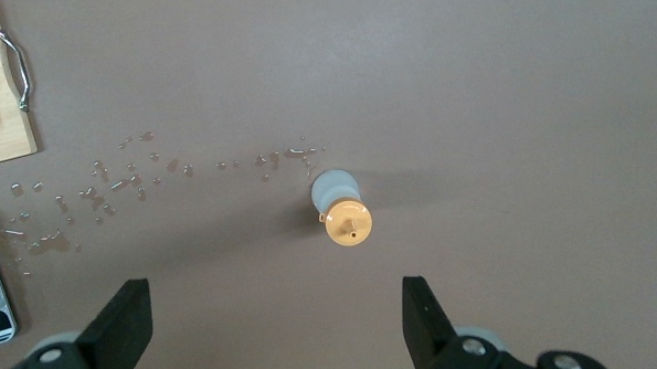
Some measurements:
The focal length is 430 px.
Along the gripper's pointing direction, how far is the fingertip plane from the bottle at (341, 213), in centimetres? I'd say 31.3 cm.
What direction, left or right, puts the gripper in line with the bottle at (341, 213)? I'd say right.
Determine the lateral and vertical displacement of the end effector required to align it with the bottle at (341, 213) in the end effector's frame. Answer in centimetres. Shift 5.4 cm right and 7.4 cm down.
